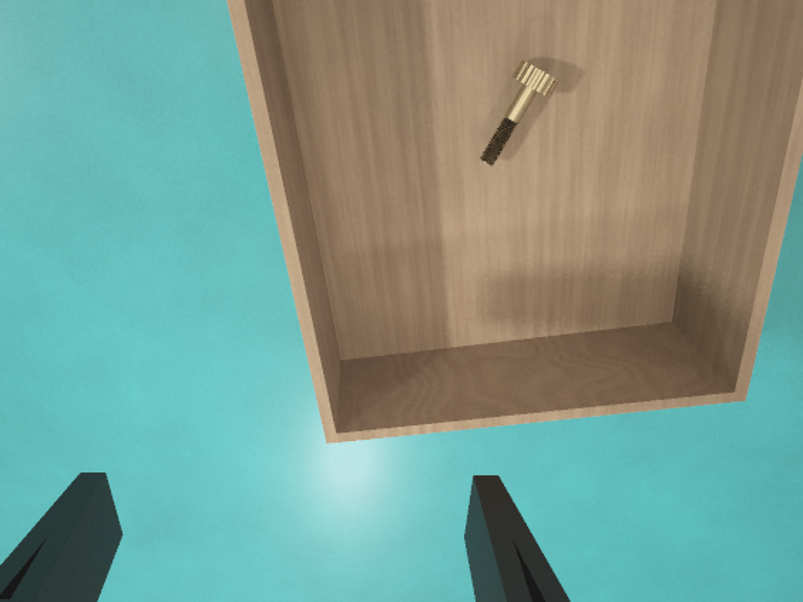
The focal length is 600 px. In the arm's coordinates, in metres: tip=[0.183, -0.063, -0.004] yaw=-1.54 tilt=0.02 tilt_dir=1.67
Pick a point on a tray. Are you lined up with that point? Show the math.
Tray: at (540, 241)
Going straight down, the gripper lands at: (311, 361)
Offset right in the image ≈ 0.058 m
Offset up in the image ≈ 0.016 m
Image right, in the arm's axes = (cos(yaw), sin(yaw)) = (cos(-1.54), sin(-1.54)) = (0.031, -1.000)
Image up, in the arm's axes = (-sin(yaw), cos(yaw)) = (1.000, 0.031)
Move = offset right × image right + offset up × image up = 0.058 × (0.031, -1.000) + 0.016 × (1.000, 0.031) = (0.018, -0.058) m
Goal = tip + move = (0.183, -0.063) + (0.018, -0.058) = (0.201, -0.121) m
Distance to move = √(0.018² + (-0.058)²) = 0.061 m
Lined up (within 0.02 m)? 0.061 ≥ 0.02, so no
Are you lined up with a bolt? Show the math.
Bolt: at (518, 106)
Going straight down, the gripper lands at: (311, 361)
Offset right in the image ≈ 0.046 m
Offset up in the image ≈ 0.051 m
Image right, in the arm's axes = (cos(yaw), sin(yaw)) = (cos(-1.54), sin(-1.54)) = (0.031, -1.000)
Image up, in the arm's axes = (-sin(yaw), cos(yaw)) = (1.000, 0.031)
Move = offset right × image right + offset up × image up = 0.046 × (0.031, -1.000) + 0.051 × (1.000, 0.031) = (0.052, -0.044) m
Goal = tip + move = (0.183, -0.063) + (0.052, -0.044) = (0.235, -0.107) m
Distance to move = √(0.052² + (-0.044)²) = 0.068 m
Lined up (within 0.02 m)? 0.068 ≥ 0.02, so no
